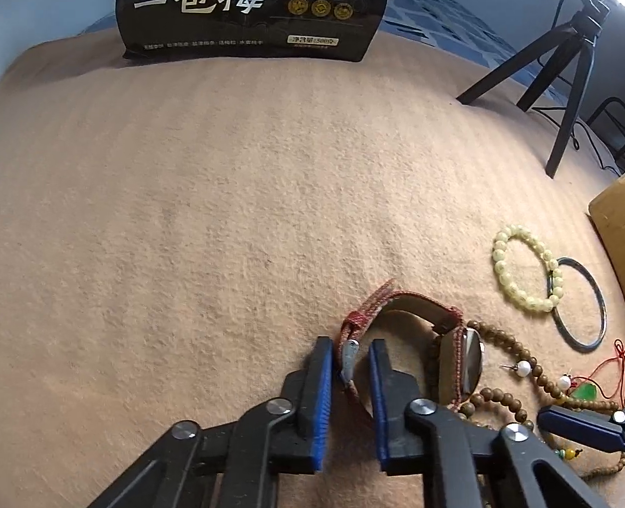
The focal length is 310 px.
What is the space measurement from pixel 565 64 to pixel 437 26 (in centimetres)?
38.6

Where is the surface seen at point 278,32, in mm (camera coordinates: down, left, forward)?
(-193, 35, 217)

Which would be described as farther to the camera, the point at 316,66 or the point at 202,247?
the point at 316,66

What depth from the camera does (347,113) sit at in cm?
20.3

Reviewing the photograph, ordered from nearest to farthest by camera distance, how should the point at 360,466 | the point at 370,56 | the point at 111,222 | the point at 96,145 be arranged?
the point at 360,466, the point at 111,222, the point at 96,145, the point at 370,56

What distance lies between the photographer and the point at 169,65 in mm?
211

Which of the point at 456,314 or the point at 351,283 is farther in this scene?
the point at 351,283

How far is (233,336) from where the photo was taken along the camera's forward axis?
0.382ft

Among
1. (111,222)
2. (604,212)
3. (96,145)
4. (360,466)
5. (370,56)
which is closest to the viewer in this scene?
(360,466)

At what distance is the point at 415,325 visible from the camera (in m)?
0.130

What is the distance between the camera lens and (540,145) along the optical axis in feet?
0.854

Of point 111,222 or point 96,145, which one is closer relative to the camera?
point 111,222

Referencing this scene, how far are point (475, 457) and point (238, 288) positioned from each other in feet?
0.349

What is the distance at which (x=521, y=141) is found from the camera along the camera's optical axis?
249 mm

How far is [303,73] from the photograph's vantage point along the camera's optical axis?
22.5cm

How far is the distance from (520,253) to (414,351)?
0.108 meters

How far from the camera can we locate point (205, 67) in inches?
8.38

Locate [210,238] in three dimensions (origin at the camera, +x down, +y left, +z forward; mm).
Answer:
(-8, 47, 137)

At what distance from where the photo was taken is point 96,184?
0.141 m

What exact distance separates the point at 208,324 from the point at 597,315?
0.833 feet

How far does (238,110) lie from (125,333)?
152 mm

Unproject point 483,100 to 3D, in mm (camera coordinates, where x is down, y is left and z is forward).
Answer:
(-179, -188, 278)

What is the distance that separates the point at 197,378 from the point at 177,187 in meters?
0.096
